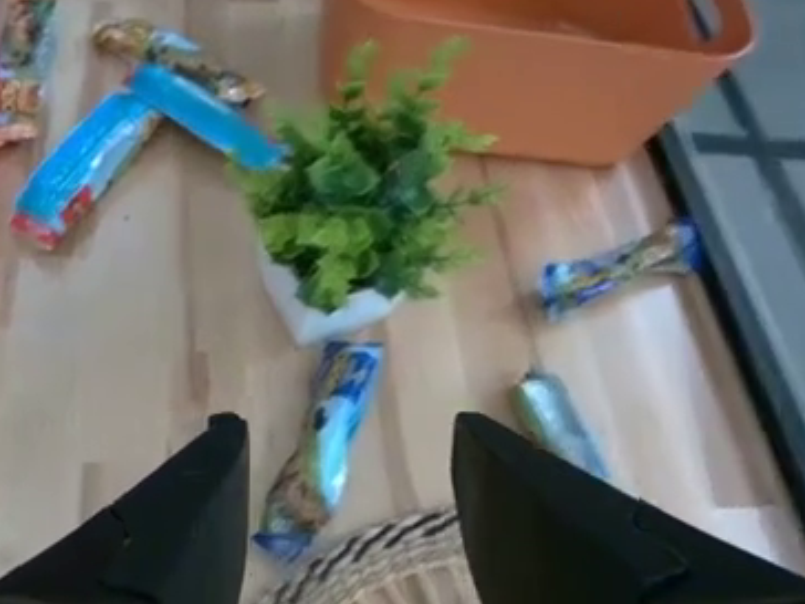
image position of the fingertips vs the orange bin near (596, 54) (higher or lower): Lower
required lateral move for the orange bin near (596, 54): Right
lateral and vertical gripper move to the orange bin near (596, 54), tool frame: Right: 163 mm; up: 58 mm
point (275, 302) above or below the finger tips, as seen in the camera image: Above
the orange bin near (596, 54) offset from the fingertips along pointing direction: 354 mm
